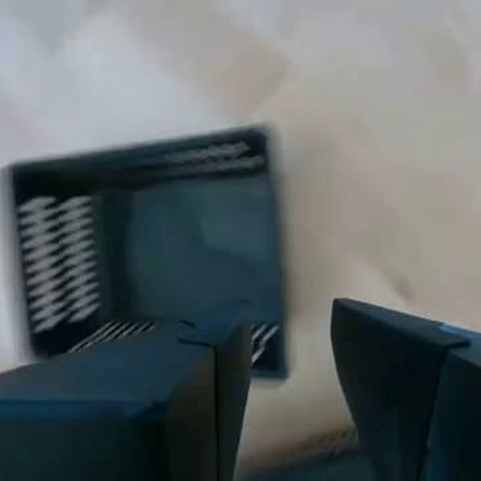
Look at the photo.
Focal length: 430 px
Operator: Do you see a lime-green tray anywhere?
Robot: no
Operator: Find the black basket and give the pixel.
Robot: (151, 241)
